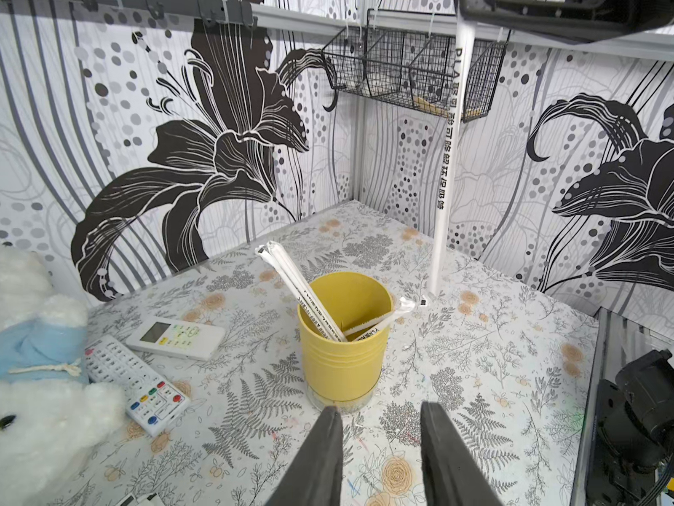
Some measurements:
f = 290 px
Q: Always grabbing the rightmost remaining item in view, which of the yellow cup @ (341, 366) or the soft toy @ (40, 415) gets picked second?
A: the soft toy
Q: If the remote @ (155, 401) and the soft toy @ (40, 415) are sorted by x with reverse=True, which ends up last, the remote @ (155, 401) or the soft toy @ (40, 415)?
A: the soft toy
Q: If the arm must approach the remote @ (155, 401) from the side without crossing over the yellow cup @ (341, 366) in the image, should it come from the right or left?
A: left
